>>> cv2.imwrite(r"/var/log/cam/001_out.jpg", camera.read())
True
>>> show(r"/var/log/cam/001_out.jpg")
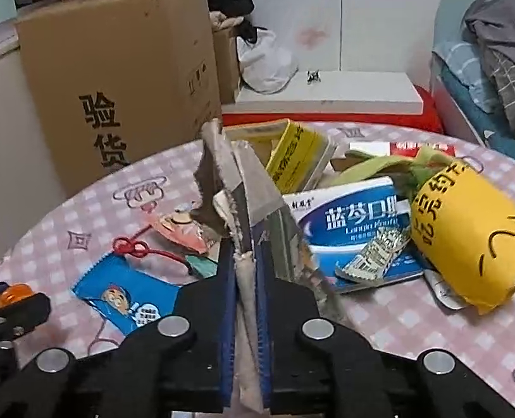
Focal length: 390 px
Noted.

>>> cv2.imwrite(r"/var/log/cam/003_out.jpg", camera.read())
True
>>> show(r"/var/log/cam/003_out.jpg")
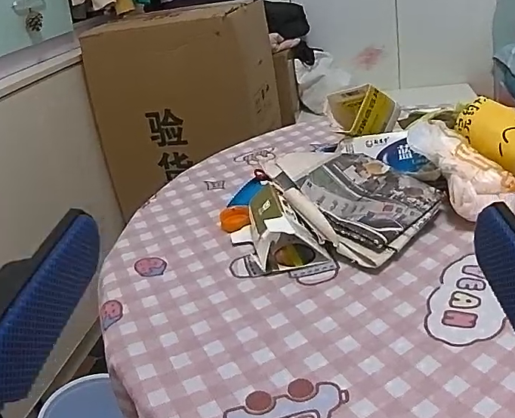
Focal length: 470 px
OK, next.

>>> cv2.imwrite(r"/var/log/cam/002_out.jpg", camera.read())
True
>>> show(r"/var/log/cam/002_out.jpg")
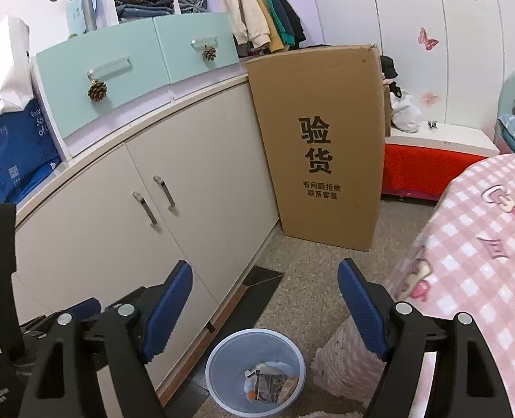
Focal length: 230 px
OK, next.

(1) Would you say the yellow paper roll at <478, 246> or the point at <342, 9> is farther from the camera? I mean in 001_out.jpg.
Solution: point at <342, 9>
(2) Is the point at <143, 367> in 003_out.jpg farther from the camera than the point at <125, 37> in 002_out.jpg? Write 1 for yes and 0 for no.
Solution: 0
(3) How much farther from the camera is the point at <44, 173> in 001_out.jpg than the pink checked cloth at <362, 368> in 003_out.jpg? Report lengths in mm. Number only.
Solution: 766
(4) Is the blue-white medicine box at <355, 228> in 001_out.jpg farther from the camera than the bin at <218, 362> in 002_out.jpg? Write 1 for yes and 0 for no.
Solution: 0
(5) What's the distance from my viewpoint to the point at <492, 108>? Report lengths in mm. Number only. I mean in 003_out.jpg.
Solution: 408
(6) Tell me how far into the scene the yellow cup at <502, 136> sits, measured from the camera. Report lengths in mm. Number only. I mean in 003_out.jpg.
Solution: 381
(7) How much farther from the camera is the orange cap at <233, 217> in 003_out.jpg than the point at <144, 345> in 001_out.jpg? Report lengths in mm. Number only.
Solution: 368
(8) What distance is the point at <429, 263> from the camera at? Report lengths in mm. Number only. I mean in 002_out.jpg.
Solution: 124
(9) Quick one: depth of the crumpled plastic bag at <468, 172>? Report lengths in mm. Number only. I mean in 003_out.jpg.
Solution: 365
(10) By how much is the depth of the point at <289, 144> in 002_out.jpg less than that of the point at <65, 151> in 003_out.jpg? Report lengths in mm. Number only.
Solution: 302
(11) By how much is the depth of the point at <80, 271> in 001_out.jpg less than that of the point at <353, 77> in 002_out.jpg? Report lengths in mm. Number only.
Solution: 284
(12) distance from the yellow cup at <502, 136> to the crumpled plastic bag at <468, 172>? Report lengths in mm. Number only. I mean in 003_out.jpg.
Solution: 59
